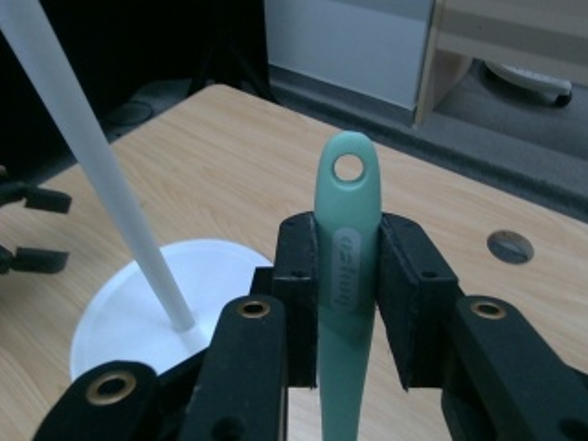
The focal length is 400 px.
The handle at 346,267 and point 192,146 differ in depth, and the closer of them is the handle at 346,267.
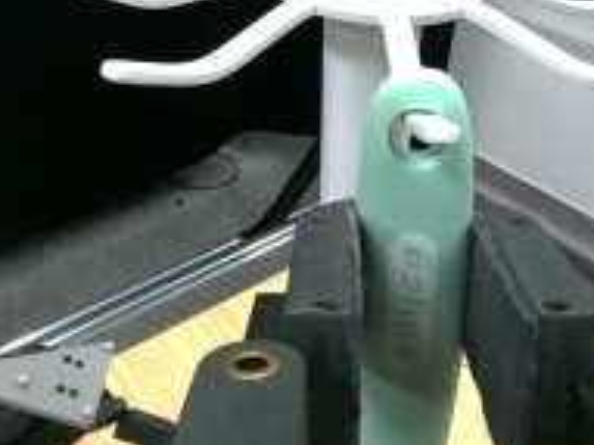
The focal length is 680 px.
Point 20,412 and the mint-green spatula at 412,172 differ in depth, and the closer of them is the mint-green spatula at 412,172.
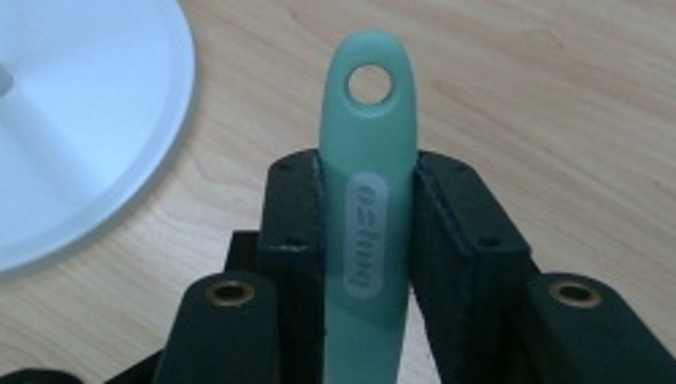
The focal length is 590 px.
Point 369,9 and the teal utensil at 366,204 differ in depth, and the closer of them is the teal utensil at 366,204.
